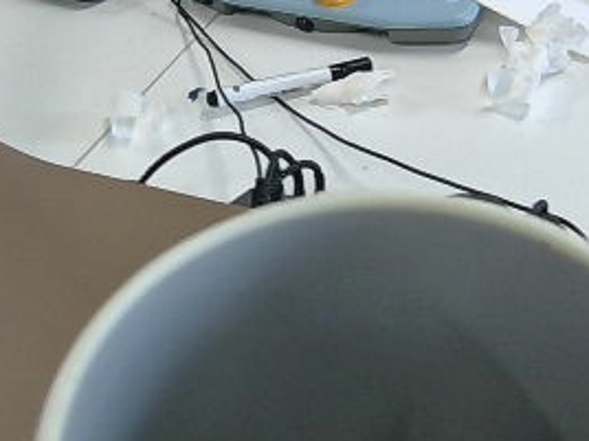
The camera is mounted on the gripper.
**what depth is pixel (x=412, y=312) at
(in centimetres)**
Close to 14.9 cm.

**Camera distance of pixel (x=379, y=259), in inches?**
About 5.7 in from the camera.

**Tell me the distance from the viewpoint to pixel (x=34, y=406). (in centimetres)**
I'd estimate 48.5 cm.

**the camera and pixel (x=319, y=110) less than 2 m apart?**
yes

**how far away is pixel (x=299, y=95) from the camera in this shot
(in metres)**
It's 0.834 m away.

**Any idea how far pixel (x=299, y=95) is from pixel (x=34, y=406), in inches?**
Just about 16.5 in.

